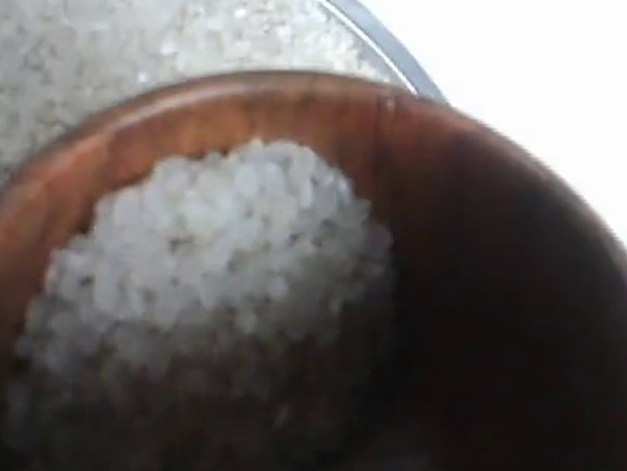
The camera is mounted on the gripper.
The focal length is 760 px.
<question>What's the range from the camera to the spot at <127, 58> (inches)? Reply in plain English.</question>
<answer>From the viewpoint of this photo, the spot at <127, 58> is 6.4 inches away.</answer>
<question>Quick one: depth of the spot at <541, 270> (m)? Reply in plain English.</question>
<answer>Seen from the camera, the spot at <541, 270> lies at a depth of 0.095 metres.</answer>
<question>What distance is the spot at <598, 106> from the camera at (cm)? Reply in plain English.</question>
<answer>The spot at <598, 106> is at a depth of 28.5 centimetres.</answer>
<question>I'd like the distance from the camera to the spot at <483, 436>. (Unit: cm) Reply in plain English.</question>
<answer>Measured from the camera, the spot at <483, 436> is 10.6 centimetres away.</answer>
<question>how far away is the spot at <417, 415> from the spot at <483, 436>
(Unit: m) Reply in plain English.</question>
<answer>The real-world distance between the spot at <483, 436> and the spot at <417, 415> is approximately 0.011 metres.</answer>
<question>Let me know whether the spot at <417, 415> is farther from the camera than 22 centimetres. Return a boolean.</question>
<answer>false</answer>
